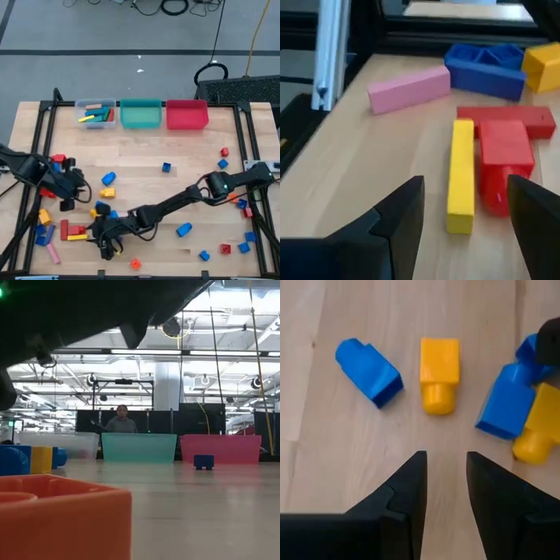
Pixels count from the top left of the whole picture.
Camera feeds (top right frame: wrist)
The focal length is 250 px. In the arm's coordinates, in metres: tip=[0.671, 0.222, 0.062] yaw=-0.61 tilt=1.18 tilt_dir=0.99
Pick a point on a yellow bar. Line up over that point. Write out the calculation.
Yellow bar: pixel (461, 175)
Going straight down, the gripper lands at: (467, 220)
Offset right in the picture: about -0.002 m
Offset up in the picture: about 0.022 m
Picture right, in the arm's axes = (cos(yaw), sin(yaw)) = (cos(-0.61), sin(-0.61)) = (0.820, -0.573)
Picture up, in the arm's axes = (-sin(yaw), cos(yaw)) = (0.573, 0.820)
Move = offset right * picture right + offset up * picture up = -0.002 * (0.820, -0.573) + 0.022 * (0.573, 0.820) = (0.011, 0.019) m
New position = tip + move = (0.671, 0.222) + (0.011, 0.019) = (0.682, 0.241) m
Length of the move = sqrt(0.011^2 + 0.019^2) = 0.022 m
Lined up before the move (within 0.02 m)? 0.022 >= 0.02, so no
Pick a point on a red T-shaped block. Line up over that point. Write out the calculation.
Red T-shaped block: pixel (506, 148)
Going straight down, the gripper lands at: (467, 220)
Offset right in the picture: about 0.025 m
Offset up in the picture: about 0.037 m
Picture right, in the arm's axes = (cos(yaw), sin(yaw)) = (cos(-0.61), sin(-0.61)) = (0.820, -0.573)
Picture up, in the arm's axes = (-sin(yaw), cos(yaw)) = (0.573, 0.820)
Move = offset right * picture right + offset up * picture up = 0.025 * (0.820, -0.573) + 0.037 * (0.573, 0.820) = (0.042, 0.016) m
New position = tip + move = (0.671, 0.222) + (0.042, 0.016) = (0.713, 0.238) m
Length of the move = sqrt(0.042^2 + 0.016^2) = 0.045 m
Lined up before the move (within 0.02 m)? 0.045 >= 0.02, so no
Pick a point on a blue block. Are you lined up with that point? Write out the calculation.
Blue block: pixel (491, 62)
Going straight down, the gripper lands at: (467, 220)
Offset right in the picture: about 0.034 m
Offset up in the picture: about 0.162 m
Picture right, in the arm's axes = (cos(yaw), sin(yaw)) = (cos(-0.61), sin(-0.61)) = (0.820, -0.573)
Picture up, in the arm's axes = (-sin(yaw), cos(yaw)) = (0.573, 0.820)
Move = offset right * picture right + offset up * picture up = 0.034 * (0.820, -0.573) + 0.162 * (0.573, 0.820) = (0.121, 0.113) m
New position = tip + move = (0.671, 0.222) + (0.121, 0.113) = (0.792, 0.335) m
Length of the move = sqrt(0.121^2 + 0.113^2) = 0.166 m
Lined up (within 0.02 m)? 0.166 >= 0.02, so no
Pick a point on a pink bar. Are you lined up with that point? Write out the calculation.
Pink bar: pixel (410, 87)
Going straight down, the gripper lands at: (467, 220)
Offset right in the picture: about -0.041 m
Offset up in the picture: about 0.123 m
Picture right, in the arm's axes = (cos(yaw), sin(yaw)) = (cos(-0.61), sin(-0.61)) = (0.820, -0.573)
Picture up, in the arm's axes = (-sin(yaw), cos(yaw)) = (0.573, 0.820)
Move = offset right * picture right + offset up * picture up = -0.041 * (0.820, -0.573) + 0.123 * (0.573, 0.820) = (0.037, 0.124) m
New position = tip + move = (0.671, 0.222) + (0.037, 0.124) = (0.708, 0.346) m
Length of the move = sqrt(0.037^2 + 0.124^2) = 0.129 m
Lined up (within 0.02 m)? 0.129 >= 0.02, so no
